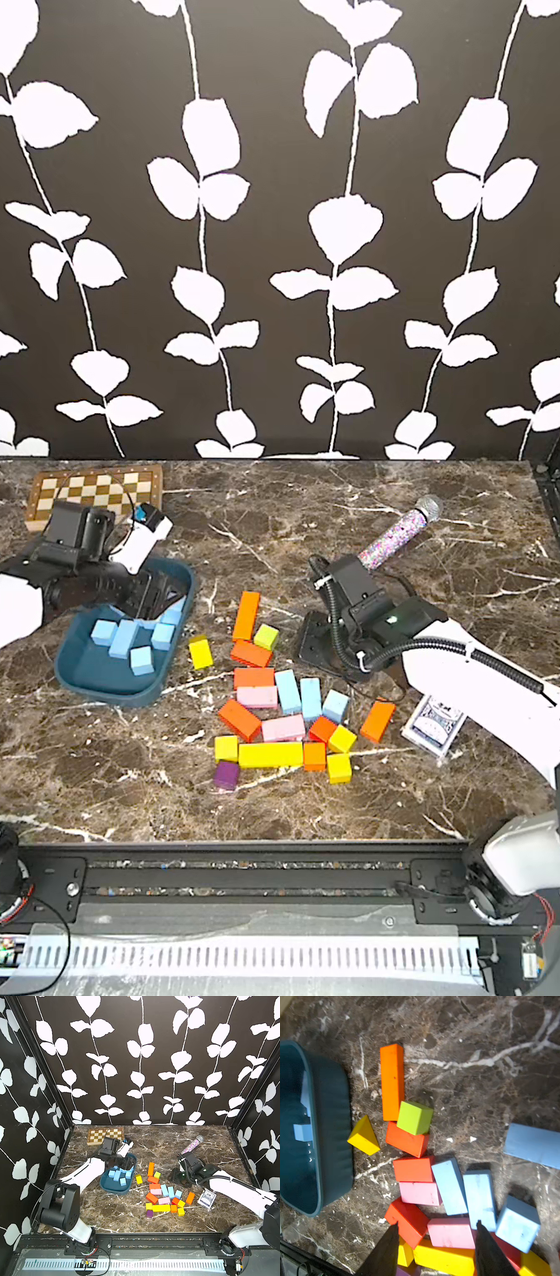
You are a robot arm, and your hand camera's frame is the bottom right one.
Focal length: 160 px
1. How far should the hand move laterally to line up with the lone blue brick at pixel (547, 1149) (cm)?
Right by 10 cm
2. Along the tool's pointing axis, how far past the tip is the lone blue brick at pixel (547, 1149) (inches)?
Approx. 2 in
